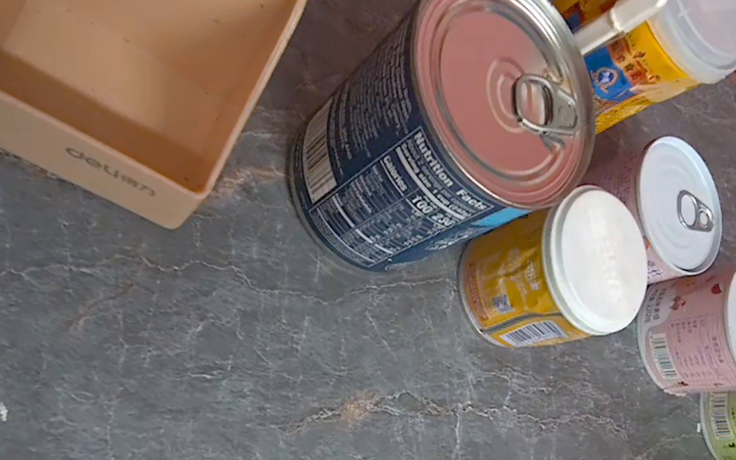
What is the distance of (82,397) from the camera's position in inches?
9.46

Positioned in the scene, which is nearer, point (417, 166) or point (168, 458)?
point (417, 166)

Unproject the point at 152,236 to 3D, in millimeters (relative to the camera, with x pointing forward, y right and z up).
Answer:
(270, -89, -4)

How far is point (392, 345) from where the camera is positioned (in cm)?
31.3

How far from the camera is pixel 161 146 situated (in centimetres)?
27.3

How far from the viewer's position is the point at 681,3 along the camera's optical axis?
242 millimetres

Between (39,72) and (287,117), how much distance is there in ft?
0.343

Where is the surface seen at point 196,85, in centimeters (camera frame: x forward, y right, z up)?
(28.5, -7.2, 5.5)

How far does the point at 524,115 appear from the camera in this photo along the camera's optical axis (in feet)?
0.791

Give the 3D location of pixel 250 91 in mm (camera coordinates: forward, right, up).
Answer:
(227, -39, 42)

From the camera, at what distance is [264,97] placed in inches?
12.33

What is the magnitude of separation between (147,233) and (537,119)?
163mm

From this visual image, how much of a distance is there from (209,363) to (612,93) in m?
0.204

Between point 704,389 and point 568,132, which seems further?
point 704,389

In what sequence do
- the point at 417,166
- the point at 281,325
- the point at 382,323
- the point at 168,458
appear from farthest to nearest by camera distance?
the point at 382,323 > the point at 281,325 > the point at 168,458 > the point at 417,166

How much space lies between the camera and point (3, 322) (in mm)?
235

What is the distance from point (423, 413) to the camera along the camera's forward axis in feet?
1.021

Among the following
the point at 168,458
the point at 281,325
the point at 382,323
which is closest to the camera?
the point at 168,458

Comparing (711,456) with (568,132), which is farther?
(711,456)

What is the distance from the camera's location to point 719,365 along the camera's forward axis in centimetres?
36.3

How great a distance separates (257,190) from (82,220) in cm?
7.5

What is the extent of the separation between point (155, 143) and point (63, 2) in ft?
0.191

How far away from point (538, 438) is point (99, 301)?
0.239m
